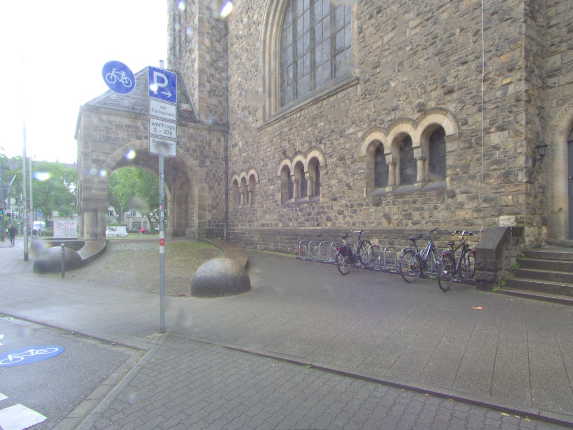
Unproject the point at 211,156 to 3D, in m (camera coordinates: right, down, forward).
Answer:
(-4.26, -3.21, 20.34)

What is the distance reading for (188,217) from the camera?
78.7ft

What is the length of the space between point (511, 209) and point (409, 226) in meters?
2.77

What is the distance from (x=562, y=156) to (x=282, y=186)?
34.0ft

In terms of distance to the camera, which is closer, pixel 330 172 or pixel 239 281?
pixel 239 281

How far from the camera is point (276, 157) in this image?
1608 cm

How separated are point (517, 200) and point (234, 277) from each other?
6.21 m

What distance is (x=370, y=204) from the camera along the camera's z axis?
10884mm

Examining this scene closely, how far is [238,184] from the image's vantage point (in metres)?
20.3

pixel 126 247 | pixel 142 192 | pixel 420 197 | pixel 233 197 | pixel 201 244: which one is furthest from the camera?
pixel 142 192

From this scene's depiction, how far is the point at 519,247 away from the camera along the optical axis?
270 inches

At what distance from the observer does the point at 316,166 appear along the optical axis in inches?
553

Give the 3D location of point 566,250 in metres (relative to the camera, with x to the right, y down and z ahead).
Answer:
(5.96, 0.73, 7.15)

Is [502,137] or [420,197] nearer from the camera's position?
[502,137]

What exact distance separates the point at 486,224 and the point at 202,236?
1517 centimetres

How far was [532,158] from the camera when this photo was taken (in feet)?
23.7

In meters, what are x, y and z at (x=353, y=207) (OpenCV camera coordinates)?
(2.24, -0.25, 11.59)

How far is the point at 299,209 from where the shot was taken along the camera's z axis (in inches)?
568

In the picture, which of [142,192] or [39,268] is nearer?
[39,268]

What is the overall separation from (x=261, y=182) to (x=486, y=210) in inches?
440

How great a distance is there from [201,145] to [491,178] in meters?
15.8

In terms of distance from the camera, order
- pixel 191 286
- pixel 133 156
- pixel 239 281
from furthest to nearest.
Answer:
pixel 133 156 → pixel 191 286 → pixel 239 281

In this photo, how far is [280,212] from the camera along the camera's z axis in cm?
1563
